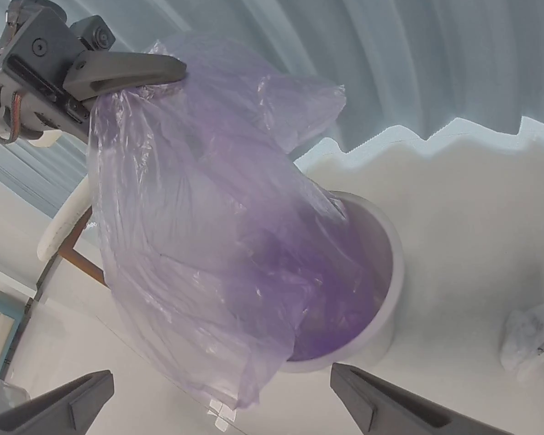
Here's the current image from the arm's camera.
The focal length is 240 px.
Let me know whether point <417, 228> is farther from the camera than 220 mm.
Yes.
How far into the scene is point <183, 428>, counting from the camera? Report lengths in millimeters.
386 mm.
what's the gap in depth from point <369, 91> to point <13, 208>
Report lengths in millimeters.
1518 mm.
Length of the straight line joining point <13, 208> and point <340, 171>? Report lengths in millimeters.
3984 mm.
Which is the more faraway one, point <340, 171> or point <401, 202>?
Point <340, 171>.
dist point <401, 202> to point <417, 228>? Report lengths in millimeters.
82 mm.
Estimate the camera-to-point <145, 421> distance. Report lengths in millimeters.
431 mm.
